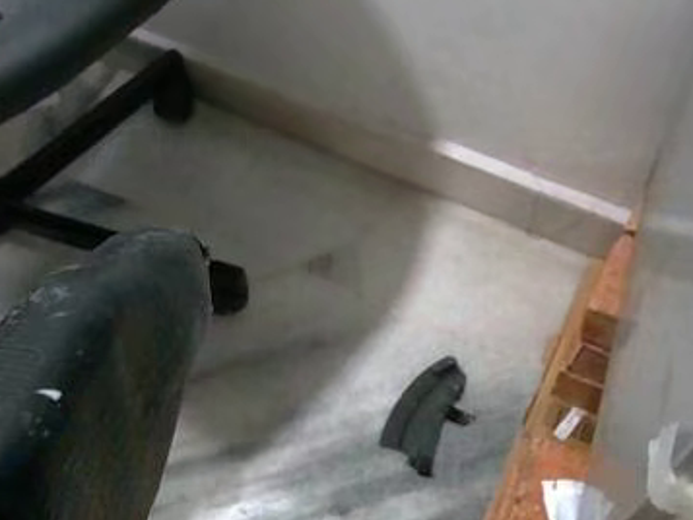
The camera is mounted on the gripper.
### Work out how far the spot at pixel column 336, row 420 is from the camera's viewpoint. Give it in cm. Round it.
~83 cm

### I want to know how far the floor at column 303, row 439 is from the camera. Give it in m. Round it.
~0.82 m

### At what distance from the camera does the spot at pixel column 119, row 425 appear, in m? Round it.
~0.07 m

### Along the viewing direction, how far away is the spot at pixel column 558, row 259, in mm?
~907 mm

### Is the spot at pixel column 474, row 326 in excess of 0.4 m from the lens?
yes

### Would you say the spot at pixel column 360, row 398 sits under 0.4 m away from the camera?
no

